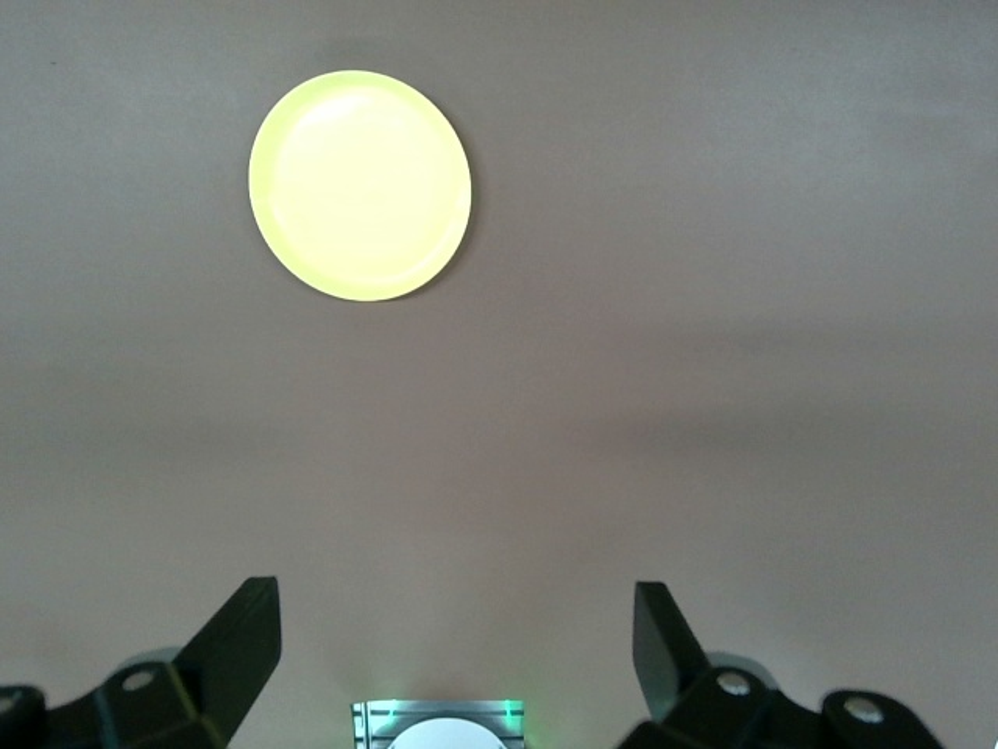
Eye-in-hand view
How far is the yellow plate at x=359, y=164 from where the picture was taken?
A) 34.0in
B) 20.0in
B
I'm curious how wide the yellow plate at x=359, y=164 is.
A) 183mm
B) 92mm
A
